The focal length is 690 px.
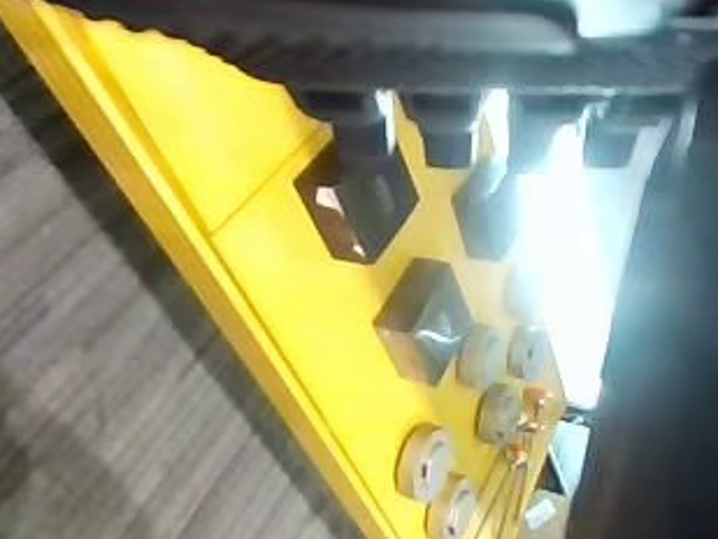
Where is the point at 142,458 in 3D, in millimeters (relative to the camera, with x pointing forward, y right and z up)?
(1029, -278, -249)

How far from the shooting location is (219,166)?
27.91 inches

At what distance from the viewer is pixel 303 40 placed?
68 millimetres

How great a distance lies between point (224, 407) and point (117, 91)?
636 millimetres

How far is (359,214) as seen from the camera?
0.729m

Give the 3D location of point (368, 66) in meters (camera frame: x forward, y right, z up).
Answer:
(0.075, 0.001, 0.022)

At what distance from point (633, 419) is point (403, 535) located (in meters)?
0.912

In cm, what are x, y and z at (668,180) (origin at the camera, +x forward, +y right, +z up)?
(6.0, 2.9, 0.8)

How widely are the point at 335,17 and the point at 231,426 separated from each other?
113.8 centimetres

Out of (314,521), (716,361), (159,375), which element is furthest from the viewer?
(314,521)

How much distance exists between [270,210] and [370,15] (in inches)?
28.14

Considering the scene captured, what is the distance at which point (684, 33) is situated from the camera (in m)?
0.055

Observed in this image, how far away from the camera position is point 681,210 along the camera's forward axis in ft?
0.186

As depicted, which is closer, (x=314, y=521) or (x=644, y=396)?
(x=644, y=396)

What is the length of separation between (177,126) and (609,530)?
2.106 feet

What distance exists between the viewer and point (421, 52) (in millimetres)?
69

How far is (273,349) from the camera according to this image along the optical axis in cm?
77.9

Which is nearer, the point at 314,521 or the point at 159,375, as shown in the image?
the point at 159,375

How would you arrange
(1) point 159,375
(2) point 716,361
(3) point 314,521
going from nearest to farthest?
1. (2) point 716,361
2. (1) point 159,375
3. (3) point 314,521

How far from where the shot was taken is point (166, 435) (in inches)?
41.64

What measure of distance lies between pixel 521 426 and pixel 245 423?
43.8 centimetres

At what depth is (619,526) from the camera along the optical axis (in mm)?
64

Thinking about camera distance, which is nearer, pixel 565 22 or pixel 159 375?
pixel 565 22
